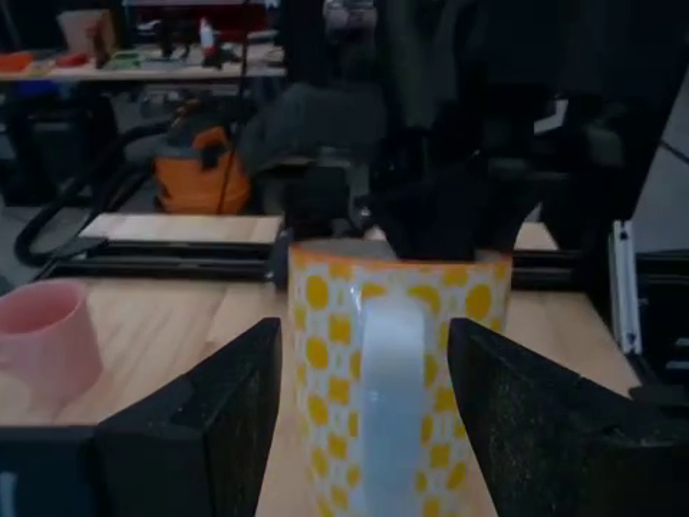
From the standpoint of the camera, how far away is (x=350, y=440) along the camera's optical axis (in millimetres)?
144

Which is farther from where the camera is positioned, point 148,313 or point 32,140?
point 32,140

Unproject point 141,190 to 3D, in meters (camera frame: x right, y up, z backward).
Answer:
(-1.255, 0.421, -2.824)

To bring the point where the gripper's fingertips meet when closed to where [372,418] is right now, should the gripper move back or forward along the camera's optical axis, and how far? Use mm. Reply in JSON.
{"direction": "forward", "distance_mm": 26}

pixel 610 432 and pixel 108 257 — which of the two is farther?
pixel 108 257

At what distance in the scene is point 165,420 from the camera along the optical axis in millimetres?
60

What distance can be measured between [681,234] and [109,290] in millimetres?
2628

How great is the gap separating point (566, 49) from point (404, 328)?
0.363 feet

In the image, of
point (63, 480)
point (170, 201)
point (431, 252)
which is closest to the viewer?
point (63, 480)

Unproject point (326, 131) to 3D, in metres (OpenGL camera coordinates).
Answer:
(-0.006, 0.040, -0.146)

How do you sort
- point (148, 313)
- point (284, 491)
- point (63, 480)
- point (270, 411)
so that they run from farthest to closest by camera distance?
1. point (148, 313)
2. point (284, 491)
3. point (270, 411)
4. point (63, 480)

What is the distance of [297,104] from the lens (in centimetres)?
14.7

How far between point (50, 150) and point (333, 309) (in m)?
3.095

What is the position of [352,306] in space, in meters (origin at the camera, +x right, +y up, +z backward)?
(0.002, -0.015, -0.144)

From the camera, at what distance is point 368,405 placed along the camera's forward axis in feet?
0.443

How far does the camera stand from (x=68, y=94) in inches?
109.61

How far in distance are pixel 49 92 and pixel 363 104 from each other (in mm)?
3332

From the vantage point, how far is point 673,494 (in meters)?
0.048

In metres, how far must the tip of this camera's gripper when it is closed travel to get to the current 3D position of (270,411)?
0.029

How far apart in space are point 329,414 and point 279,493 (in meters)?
0.281

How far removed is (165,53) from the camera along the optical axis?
2.920 metres

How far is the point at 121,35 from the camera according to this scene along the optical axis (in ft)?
9.924

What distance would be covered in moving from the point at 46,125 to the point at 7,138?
253 millimetres

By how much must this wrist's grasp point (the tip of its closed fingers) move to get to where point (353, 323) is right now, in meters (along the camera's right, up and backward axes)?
(-0.004, 0.000, -0.033)

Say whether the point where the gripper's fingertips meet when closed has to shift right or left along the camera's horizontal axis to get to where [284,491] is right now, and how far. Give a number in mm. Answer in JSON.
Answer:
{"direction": "left", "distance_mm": 57}

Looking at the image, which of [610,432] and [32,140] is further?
[32,140]

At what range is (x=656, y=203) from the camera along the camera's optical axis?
2.628 m
